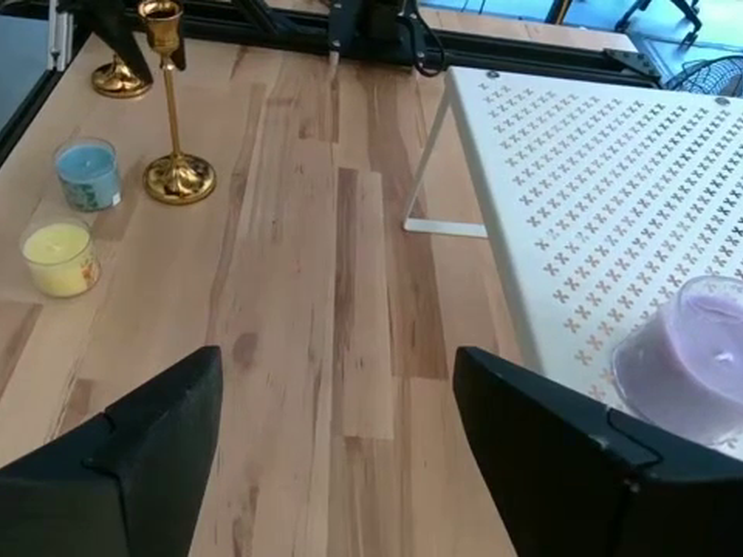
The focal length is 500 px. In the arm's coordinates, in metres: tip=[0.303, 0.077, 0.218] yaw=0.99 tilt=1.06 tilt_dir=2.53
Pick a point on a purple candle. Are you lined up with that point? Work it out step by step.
Purple candle: pixel (701, 361)
Going straight down, the gripper lands: below the image
Gap right in the image: about 0.132 m
Gap up in the image: about 0.034 m
Image right, in the arm's axes = (cos(yaw), sin(yaw)) = (cos(0.99), sin(0.99)) = (0.549, 0.836)
Image up, in the arm's axes = (-sin(yaw), cos(yaw)) = (-0.836, 0.549)
Move = gap right * image right + gap up * image up = 0.132 * (0.549, 0.836) + 0.034 * (-0.836, 0.549) = (0.044, 0.129) m
Goal = tip + move = (0.303, 0.077) + (0.044, 0.129) = (0.347, 0.206) m
Distance to move = sqrt(0.044^2 + 0.129^2) = 0.136 m
Lined up (within 0.02 m)? 0.136 >= 0.02, so no
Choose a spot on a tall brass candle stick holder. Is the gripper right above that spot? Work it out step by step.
Tall brass candle stick holder: pixel (178, 177)
Going straight down, the gripper lands: below the image
Gap right in the image: about -0.112 m
Gap up in the image: about 0.314 m
Image right, in the arm's axes = (cos(yaw), sin(yaw)) = (cos(0.99), sin(0.99)) = (0.549, 0.836)
Image up, in the arm's axes = (-sin(yaw), cos(yaw)) = (-0.836, 0.549)
Move = gap right * image right + gap up * image up = -0.112 * (0.549, 0.836) + 0.314 * (-0.836, 0.549) = (-0.324, 0.079) m
Goal = tip + move = (0.303, 0.077) + (-0.324, 0.079) = (-0.021, 0.156) m
Distance to move = sqrt((-0.324)^2 + 0.079^2) = 0.333 m
Lined up (within 0.02 m)? 0.333 >= 0.02, so no
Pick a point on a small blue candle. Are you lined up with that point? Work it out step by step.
Small blue candle: pixel (85, 157)
Going straight down, the gripper lands: below the image
Gap right in the image: about -0.186 m
Gap up in the image: about 0.304 m
Image right, in the arm's axes = (cos(yaw), sin(yaw)) = (cos(0.99), sin(0.99)) = (0.549, 0.836)
Image up, in the arm's axes = (-sin(yaw), cos(yaw)) = (-0.836, 0.549)
Move = gap right * image right + gap up * image up = -0.186 * (0.549, 0.836) + 0.304 * (-0.836, 0.549) = (-0.356, 0.011) m
Goal = tip + move = (0.303, 0.077) + (-0.356, 0.011) = (-0.053, 0.088) m
Distance to move = sqrt((-0.356)^2 + 0.011^2) = 0.356 m
Lined up (within 0.02 m)? 0.356 >= 0.02, so no
